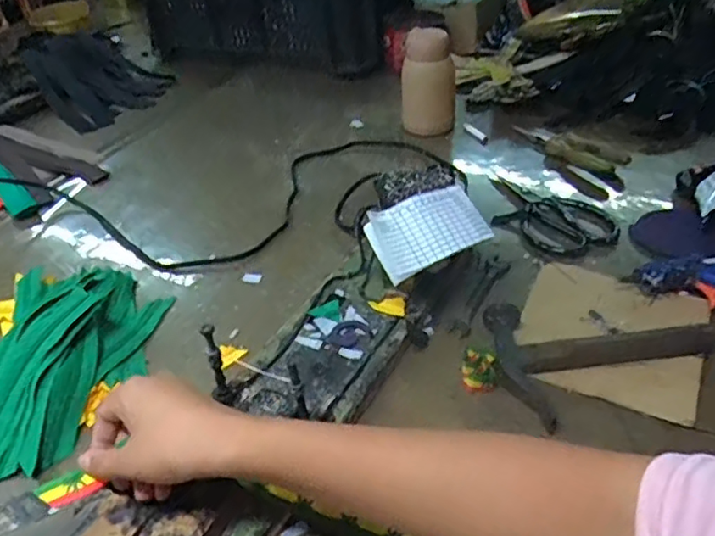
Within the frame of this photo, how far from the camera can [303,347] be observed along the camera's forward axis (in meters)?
0.533

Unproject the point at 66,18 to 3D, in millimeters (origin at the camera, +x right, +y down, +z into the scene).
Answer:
(-694, -596, 1446)

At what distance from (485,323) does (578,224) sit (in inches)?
8.08

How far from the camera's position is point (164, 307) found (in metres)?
0.618

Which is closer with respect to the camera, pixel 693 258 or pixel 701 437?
pixel 701 437

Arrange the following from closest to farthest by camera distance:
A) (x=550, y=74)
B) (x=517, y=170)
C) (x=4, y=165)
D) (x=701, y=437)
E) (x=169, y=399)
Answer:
(x=169, y=399)
(x=701, y=437)
(x=517, y=170)
(x=4, y=165)
(x=550, y=74)

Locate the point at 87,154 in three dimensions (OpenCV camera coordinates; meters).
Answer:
(-0.414, -0.174, 0.930)

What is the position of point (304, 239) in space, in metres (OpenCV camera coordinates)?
(-0.063, -0.033, 0.709)

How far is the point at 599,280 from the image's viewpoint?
0.590 meters

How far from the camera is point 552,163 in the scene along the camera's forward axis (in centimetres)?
79.1

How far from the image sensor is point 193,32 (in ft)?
4.042

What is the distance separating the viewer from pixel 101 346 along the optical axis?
55.2 cm

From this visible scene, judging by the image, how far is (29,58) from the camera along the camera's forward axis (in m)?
1.145

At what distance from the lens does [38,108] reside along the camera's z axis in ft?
3.626

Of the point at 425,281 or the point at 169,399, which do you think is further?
the point at 425,281

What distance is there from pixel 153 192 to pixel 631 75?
27.11 inches

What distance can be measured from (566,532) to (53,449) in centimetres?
38.7

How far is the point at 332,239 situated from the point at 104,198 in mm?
346

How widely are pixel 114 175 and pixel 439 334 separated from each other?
1.801ft

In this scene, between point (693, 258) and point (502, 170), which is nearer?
point (693, 258)

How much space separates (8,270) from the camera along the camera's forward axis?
762 mm

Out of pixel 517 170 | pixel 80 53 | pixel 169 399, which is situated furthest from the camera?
pixel 80 53

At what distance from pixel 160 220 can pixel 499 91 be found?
1.796 feet
